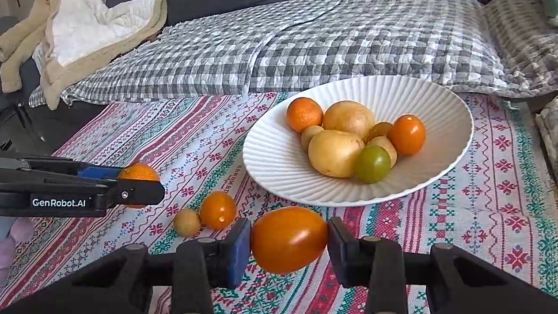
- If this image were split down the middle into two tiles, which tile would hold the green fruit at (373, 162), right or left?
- Right
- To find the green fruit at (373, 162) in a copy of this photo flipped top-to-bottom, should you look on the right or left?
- Right
